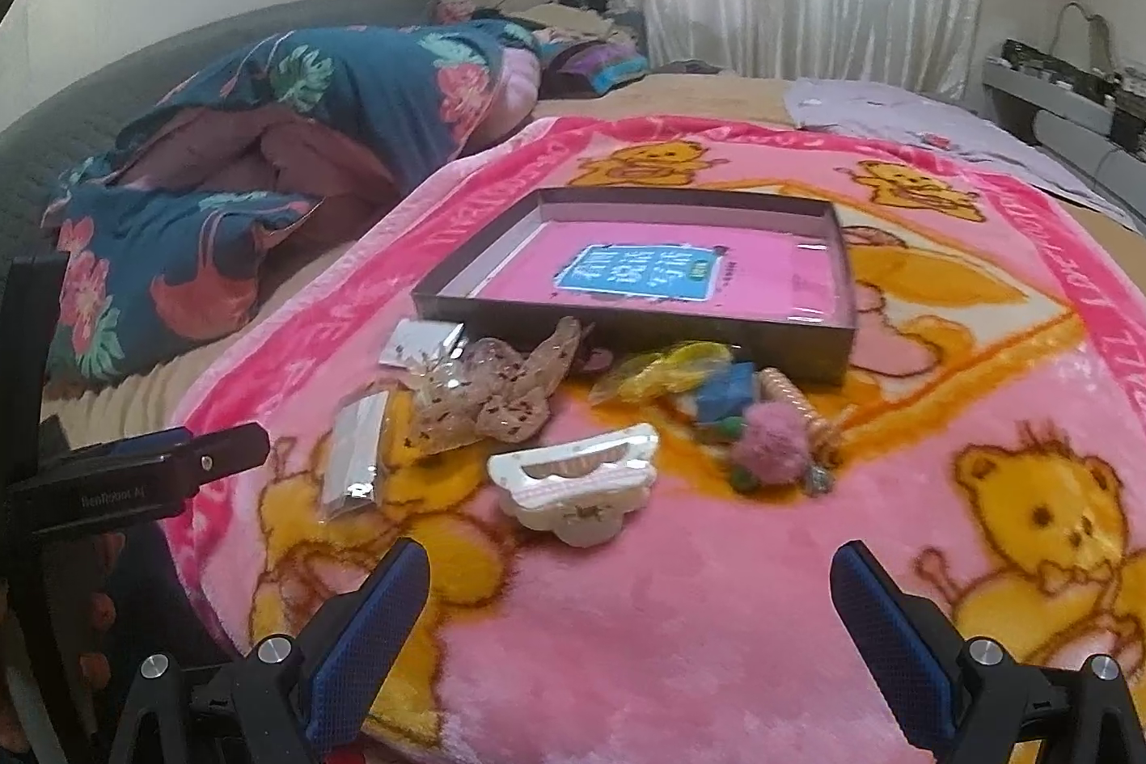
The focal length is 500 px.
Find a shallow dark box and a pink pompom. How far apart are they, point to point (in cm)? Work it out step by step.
Shallow dark box: at (505, 257), depth ≈ 44.5 cm
Pink pompom: at (771, 447), depth ≈ 21.4 cm
Gap across the image ≈ 24.0 cm
Depth gap = 44.5 - 21.4 = 23.1 cm
Distance = sqrt(gap across the image^2 + depth gap^2) = sqrt(24.0^2 + 23.1^2) = 33.3 cm
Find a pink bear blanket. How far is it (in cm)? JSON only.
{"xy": [667, 688], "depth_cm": 17.5}
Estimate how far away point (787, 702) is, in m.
0.164
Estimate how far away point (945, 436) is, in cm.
24.3
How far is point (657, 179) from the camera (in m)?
0.570
